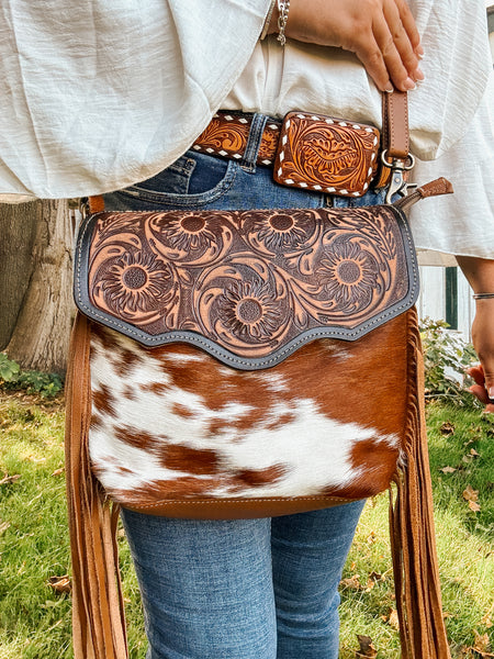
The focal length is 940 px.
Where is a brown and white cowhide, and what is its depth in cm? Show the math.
Position in the image: (247, 420)
Opposite edges: (91, 428), (405, 413)
Size in pixels = √((405 − 91)² + (428 − 413)²) = 314 px
Real size ≈ 25.9 cm
Distance = focal length × real size ÷ size in pixels = 940 × 25.9 ÷ 314 = 77.5 cm
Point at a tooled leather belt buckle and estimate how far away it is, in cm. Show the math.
Position in the image: (326, 154)
Opposite edges: (278, 147), (378, 162)
Size in pixels = √((378 − 278)² + (162 − 147)²) = 101 px
Real size ≈ 8.8 cm
Distance = focal length × real size ÷ size in pixels = 940 × 8.8 ÷ 101 = 81.9 cm
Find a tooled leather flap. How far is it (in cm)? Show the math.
Position in the image: (246, 276)
Opposite edges: (75, 279), (417, 272)
Size in pixels = √((417 − 75)² + (279 − 272)²) = 342 px
Real size ≈ 28.4 cm
Distance = focal length × real size ÷ size in pixels = 940 × 28.4 ÷ 342 = 78.1 cm
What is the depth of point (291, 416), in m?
0.780
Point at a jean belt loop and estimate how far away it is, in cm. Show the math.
Position in the image: (254, 143)
Opposite edges: (246, 170), (260, 114)
Size in pixels = √((260 − 246)² + (170 − 114)²) = 58 px
Real size ≈ 4.9 cm
Distance = focal length × real size ÷ size in pixels = 940 × 4.9 ÷ 58 = 79.4 cm
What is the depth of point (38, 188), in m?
0.759
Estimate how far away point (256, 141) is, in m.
0.800
